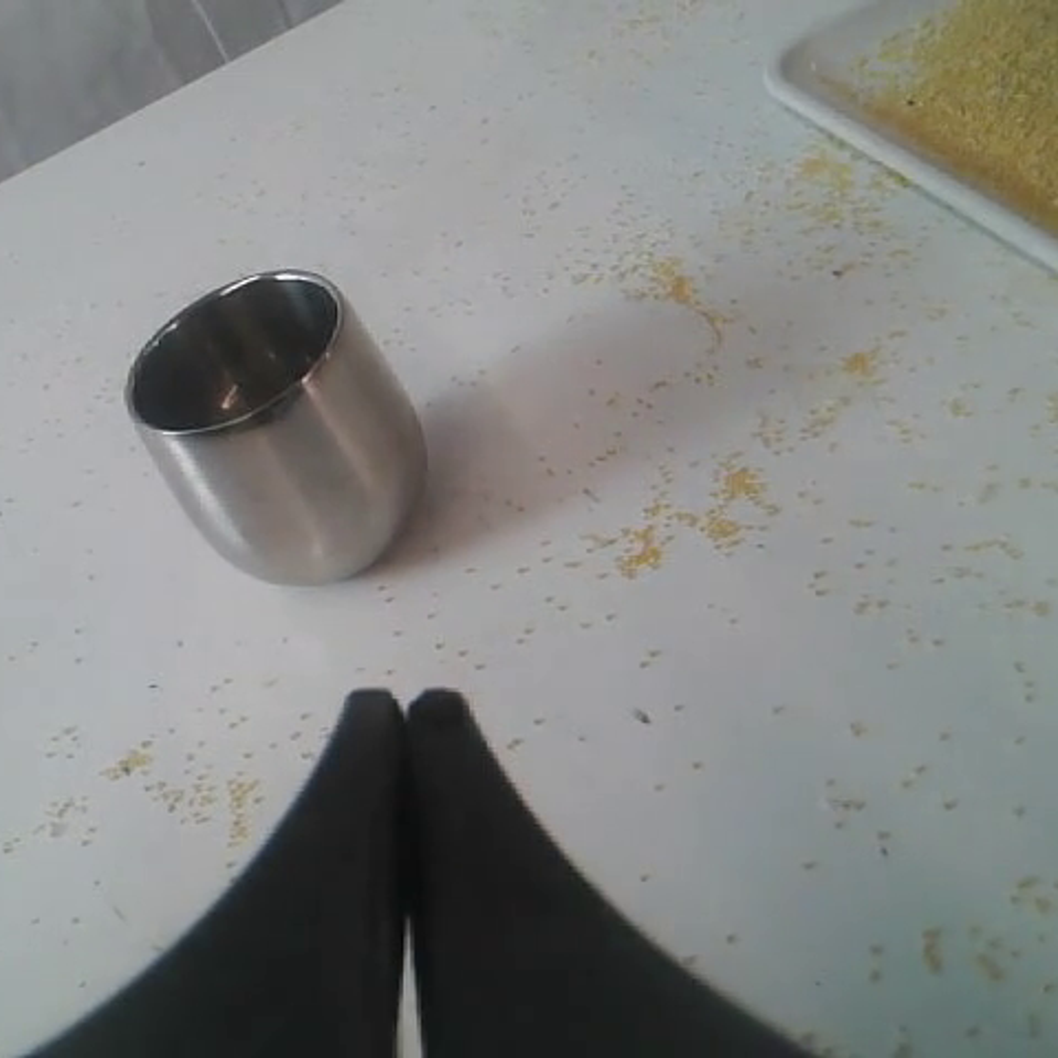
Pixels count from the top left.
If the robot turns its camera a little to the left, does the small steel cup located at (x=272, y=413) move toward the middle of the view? Yes.
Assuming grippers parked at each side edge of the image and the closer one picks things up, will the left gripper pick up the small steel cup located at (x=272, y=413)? Yes.
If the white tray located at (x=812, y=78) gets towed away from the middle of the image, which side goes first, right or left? Right.
